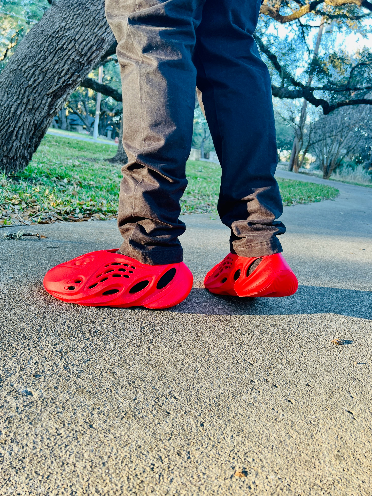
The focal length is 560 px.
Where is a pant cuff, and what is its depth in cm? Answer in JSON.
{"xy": [153, 255], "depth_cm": 109.3}
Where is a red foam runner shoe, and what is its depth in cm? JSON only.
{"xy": [119, 282], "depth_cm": 109.0}
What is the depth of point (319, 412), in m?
1.033
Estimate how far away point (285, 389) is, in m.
1.043
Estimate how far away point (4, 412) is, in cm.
101.7
